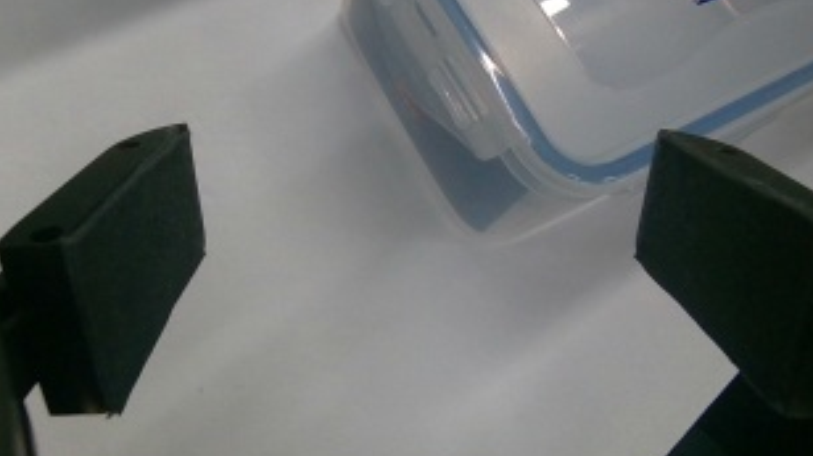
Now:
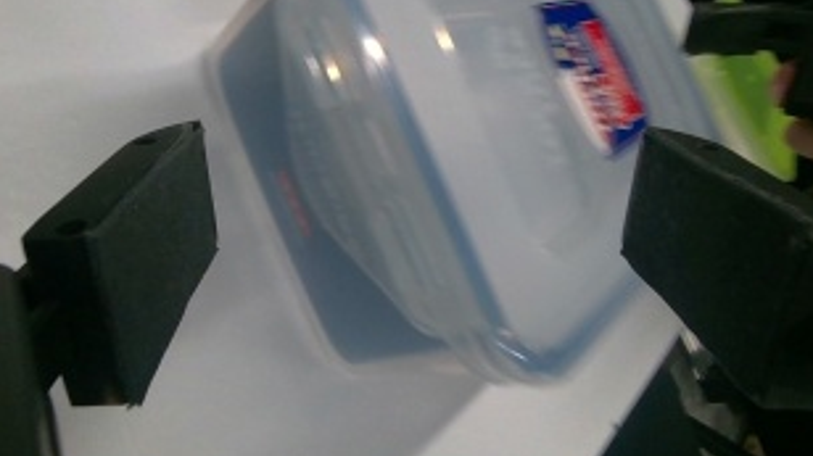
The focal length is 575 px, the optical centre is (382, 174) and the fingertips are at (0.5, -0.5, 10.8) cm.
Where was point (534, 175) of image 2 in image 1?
[599, 28]
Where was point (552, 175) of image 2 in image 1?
[623, 26]
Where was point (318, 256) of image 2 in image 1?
[428, 136]
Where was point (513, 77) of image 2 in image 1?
out of view
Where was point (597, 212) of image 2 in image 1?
[683, 49]
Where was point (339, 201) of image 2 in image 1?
[421, 84]
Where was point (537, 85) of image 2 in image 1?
out of view
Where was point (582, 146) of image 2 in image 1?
out of view
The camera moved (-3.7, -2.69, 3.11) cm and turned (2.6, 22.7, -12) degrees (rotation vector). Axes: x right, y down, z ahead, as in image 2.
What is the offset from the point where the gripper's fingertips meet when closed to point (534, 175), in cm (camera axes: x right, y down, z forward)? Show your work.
Match in image 1: (599, 28)
Lens distortion: small
Corrected for the turn = (599, 28) rotated by (-2.6, -22.7, 12) degrees = (383, 86)
Disparity in x = 383 - 534 = -151 px
Pixels from centre = 383 - 382 = 1 px
Depth = (focal length * move right - pixels from centre * move ahead) / disparity = (575 * (-3.7) - 1 * 3.11) / (-151) = (-2127.5 - 3.11) / (-151) = -2130.61 / (-151) = 14.1 cm
Right of the camera = (x - centre x) * depth / focal length = (534 - 382) * 14.1 / 575 = 3.7 cm
Down from the camera = (y - centre y) * depth / focal length = (175 - 174) * 14.1 / 575 = 0.0 cm
Offset = (right, down, depth) - fingertips = (3.7, 0.0, 14.1) - (0.5, -0.5, 10.8) = (3.2, 0.5, 3.3) cm
If I closed now, would that point be between the fingertips? no
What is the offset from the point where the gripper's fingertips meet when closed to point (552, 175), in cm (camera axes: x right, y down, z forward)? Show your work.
Match in image 1: (623, 26)
Lens distortion: small
Corrected for the turn = (623, 26) rotated by (-2.6, -22.7, 12) degrees = (403, 91)
Disparity in x = 403 - 552 = -149 px
Pixels from centre = 403 - 382 = 21 px
Depth = (focal length * move right - pixels from centre * move ahead) / disparity = (575 * (-3.7) - 21 * 3.11) / (-149) = (-2127.5 - 65.31) / (-149) = -2192.81 / (-149) = 14.7 cm
Right of the camera = (x - centre x) * depth / focal length = (552 - 382) * 14.7 / 575 = 4.3 cm
Down from the camera = (y - centre y) * depth / focal length = (175 - 174) * 14.7 / 575 = 0.0 cm
Offset = (right, down, depth) - fingertips = (4.3, 0.0, 14.7) - (0.5, -0.5, 10.8) = (3.8, 0.5, 3.9) cm
If I closed now, would that point be between the fingertips? no
